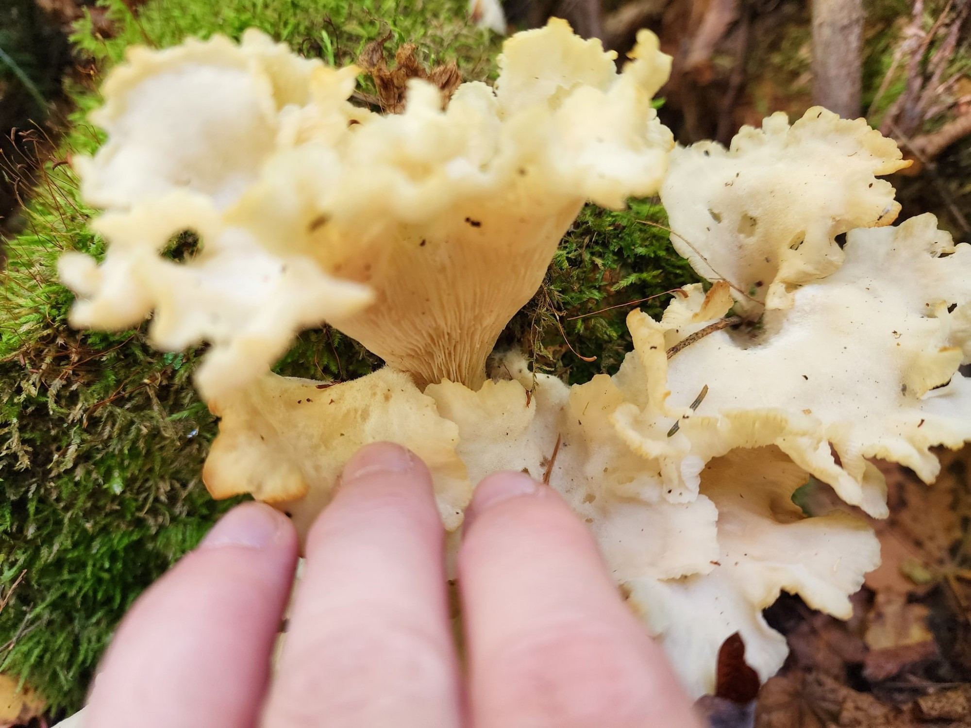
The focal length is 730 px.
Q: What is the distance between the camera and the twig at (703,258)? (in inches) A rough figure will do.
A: I'd say 4 in.
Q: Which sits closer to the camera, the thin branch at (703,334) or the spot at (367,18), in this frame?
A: It's the thin branch at (703,334).
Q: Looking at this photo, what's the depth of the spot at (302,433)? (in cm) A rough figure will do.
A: Roughly 9 cm.
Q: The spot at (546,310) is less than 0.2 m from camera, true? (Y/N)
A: Y
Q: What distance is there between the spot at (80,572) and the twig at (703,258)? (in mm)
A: I'd say 108 mm.
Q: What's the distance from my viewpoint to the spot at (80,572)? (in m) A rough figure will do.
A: Roughly 0.11 m from the viewpoint.
